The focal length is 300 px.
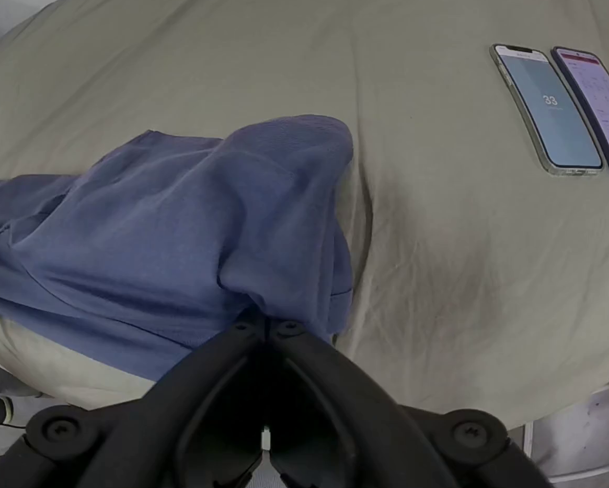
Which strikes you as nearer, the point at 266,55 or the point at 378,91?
the point at 378,91

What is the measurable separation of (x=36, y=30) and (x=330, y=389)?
0.976 meters

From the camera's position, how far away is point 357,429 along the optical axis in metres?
0.057

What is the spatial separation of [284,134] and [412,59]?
0.470 ft

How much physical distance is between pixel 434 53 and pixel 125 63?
32.3 cm

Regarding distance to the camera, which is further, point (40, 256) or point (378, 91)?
point (378, 91)

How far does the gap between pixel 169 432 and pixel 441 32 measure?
1.046 feet

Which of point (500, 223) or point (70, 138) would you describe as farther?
point (70, 138)

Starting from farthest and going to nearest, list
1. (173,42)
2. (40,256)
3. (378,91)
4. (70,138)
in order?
1. (173,42)
2. (70,138)
3. (378,91)
4. (40,256)

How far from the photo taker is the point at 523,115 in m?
0.171

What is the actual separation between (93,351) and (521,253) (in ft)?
0.846

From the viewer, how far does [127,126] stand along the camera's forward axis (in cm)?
20.8

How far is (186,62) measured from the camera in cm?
23.0

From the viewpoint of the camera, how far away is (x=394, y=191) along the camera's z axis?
166mm

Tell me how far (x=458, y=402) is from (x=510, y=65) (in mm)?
254

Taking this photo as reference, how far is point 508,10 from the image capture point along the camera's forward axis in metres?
0.208

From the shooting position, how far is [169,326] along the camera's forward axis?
0.142 metres

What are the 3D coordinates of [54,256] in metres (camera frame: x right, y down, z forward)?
(-0.153, 0.016, 0.141)

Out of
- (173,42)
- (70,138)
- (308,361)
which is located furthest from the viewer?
(173,42)

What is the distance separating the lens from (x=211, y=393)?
68 millimetres

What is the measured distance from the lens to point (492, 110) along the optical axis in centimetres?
17.6

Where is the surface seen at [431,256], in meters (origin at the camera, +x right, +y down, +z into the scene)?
(0.068, 0.009, 0.152)

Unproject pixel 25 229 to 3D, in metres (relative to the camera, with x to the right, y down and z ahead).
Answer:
(-0.213, 0.001, 0.161)
